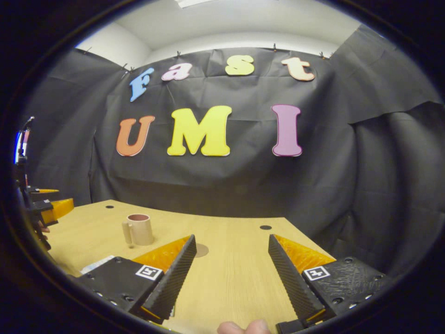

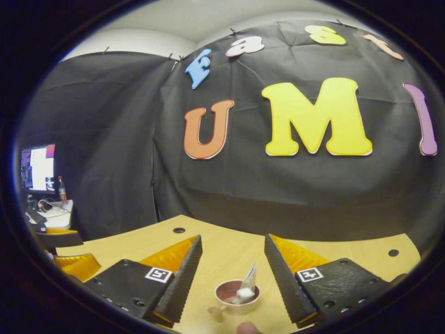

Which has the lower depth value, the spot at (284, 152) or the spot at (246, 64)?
spot at (284, 152)
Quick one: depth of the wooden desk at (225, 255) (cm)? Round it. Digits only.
42
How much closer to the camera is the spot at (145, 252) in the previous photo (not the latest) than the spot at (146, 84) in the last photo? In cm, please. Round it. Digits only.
55
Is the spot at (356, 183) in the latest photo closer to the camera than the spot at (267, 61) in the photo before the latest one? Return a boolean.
true
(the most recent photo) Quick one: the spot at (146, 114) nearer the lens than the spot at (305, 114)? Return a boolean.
false
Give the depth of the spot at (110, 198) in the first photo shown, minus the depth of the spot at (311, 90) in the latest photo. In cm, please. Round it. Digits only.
46
